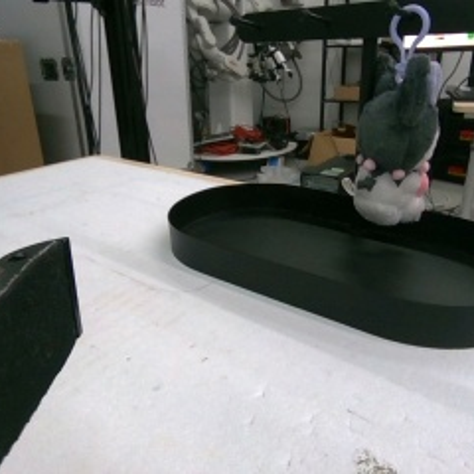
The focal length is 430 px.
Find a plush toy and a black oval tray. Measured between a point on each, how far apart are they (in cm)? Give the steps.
Plush toy: at (399, 117), depth ≈ 30.4 cm
Black oval tray: at (395, 281), depth ≈ 32.2 cm
Gap across the image ≈ 11.8 cm
Depth gap = 32.2 − 30.4 = 1.8 cm
Straight-line distance = √(gap across the image² + depth gap²) = √(11.8² + 1.8²) = 11.9 cm
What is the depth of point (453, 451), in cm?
18.5
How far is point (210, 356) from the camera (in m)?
0.25
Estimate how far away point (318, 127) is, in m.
3.44
